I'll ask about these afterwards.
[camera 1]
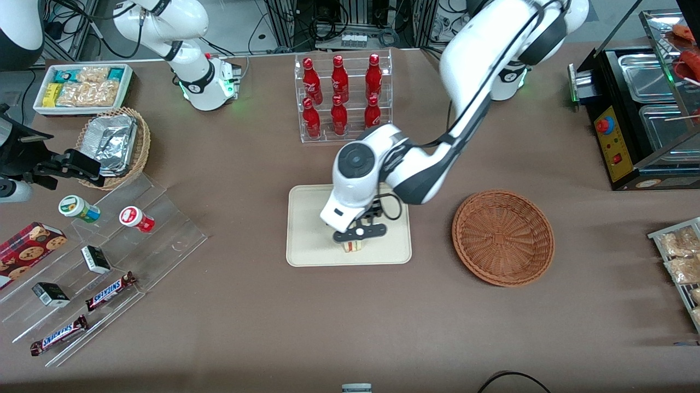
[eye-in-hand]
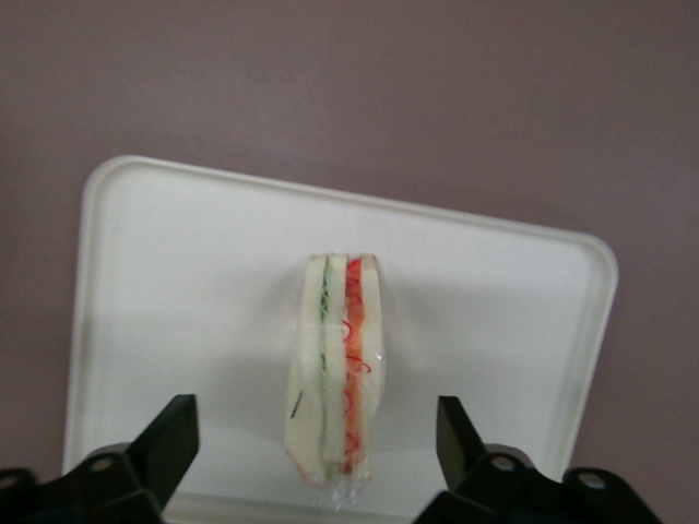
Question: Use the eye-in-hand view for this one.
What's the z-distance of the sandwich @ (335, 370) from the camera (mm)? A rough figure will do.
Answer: 232

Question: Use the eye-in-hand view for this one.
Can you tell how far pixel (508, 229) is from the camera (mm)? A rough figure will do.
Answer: 310

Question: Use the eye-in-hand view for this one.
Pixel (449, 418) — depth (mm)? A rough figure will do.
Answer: 130

